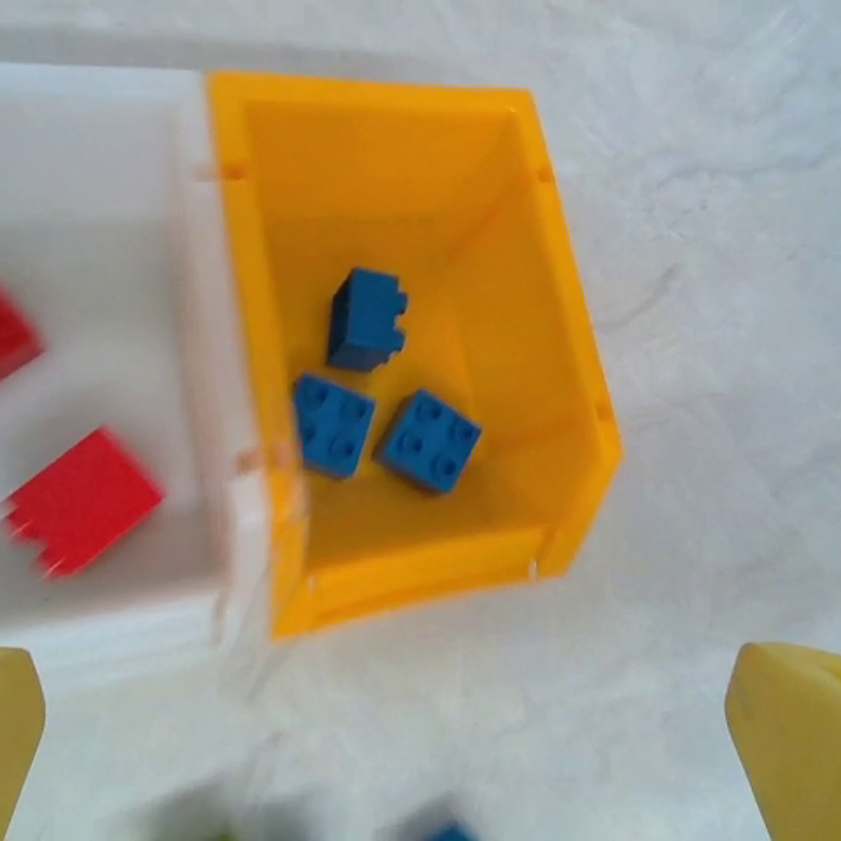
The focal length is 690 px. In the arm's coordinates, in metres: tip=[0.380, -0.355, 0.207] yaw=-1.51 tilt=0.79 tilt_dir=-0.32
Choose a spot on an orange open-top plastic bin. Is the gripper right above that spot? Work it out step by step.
Orange open-top plastic bin: pixel (405, 132)
Spot straight below the gripper: (228, 641)
Error right in the image ≈ 0.050 m
Error up in the image ≈ 0.175 m
Image right, in the arm's axes = (cos(yaw), sin(yaw)) = (cos(-1.51), sin(-1.51)) = (0.061, -0.998)
Image up, in the arm's axes = (-sin(yaw), cos(yaw)) = (0.998, 0.061)
Move = error right × image right + error up × image up = 0.050 × (0.061, -0.998) + 0.175 × (0.998, 0.061) = (0.178, -0.039) m
Goal = tip + move = (0.380, -0.355) + (0.178, -0.039) = (0.558, -0.394) m
Distance to move = √(0.178² + (-0.039)²) = 0.182 m
Lined up (within 0.02 m)? 0.182 ≥ 0.02, so no
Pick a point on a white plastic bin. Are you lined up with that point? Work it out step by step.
White plastic bin: pixel (20, 95)
Spot straight below the gripper: (228, 641)
Error right in the image ≈ -0.073 m
Error up in the image ≈ 0.153 m
Image right, in the arm's axes = (cos(yaw), sin(yaw)) = (cos(-1.51), sin(-1.51)) = (0.061, -0.998)
Image up, in the arm's axes = (-sin(yaw), cos(yaw)) = (0.998, 0.061)
Move = error right × image right + error up × image up = -0.073 × (0.061, -0.998) + 0.153 × (0.998, 0.061) = (0.148, 0.082) m
Goal = tip + move = (0.380, -0.355) + (0.148, 0.082) = (0.528, -0.273) m
Distance to move = √(0.148² + 0.082²) = 0.169 m
Lined up (within 0.02 m)? 0.169 ≥ 0.02, so no
